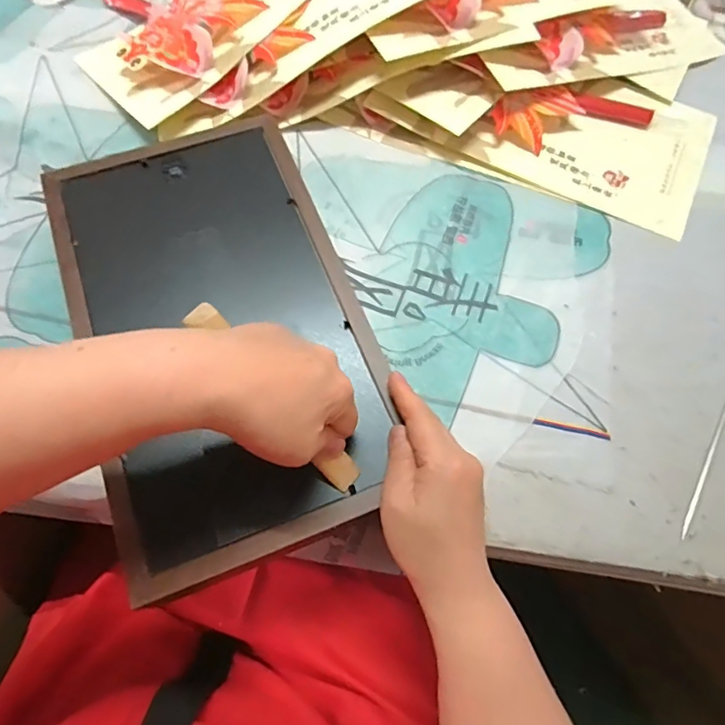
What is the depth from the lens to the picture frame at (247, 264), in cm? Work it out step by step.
Opposite edges: (176, 140), (275, 555)
True size parallel to the image plane ≈ 31.9 cm
Apparent size = √((275 − 176)² + (555 − 140)²) = 427 px
Focal length ≈ 520 px
Depth = focal length × true size ÷ apparent size = 520 × 31.9 ÷ 427 = 38.8 cm
